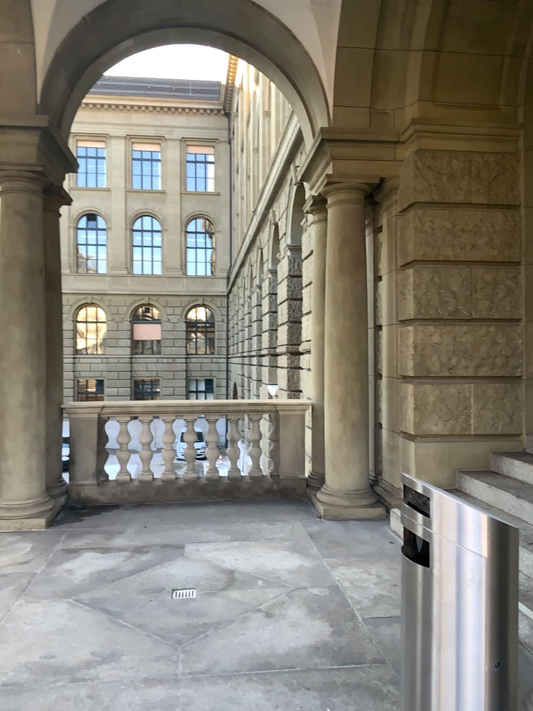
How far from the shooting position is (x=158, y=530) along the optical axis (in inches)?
194

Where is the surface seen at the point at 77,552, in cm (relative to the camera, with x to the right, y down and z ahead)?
(-138, 150, 433)

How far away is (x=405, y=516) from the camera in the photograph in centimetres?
414

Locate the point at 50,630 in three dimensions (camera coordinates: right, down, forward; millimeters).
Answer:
(-1133, 1486, 3100)

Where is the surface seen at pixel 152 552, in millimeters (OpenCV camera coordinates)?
(-828, 1504, 4328)

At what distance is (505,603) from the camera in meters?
1.80

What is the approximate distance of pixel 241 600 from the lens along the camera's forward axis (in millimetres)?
3484

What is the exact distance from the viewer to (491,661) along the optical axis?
183 cm

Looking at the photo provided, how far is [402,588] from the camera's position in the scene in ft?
11.8

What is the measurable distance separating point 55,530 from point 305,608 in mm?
2498

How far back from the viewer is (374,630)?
10.2 feet

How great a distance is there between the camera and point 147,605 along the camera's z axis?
3412 mm

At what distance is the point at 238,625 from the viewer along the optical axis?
10.4ft

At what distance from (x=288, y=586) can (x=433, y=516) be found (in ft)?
6.98
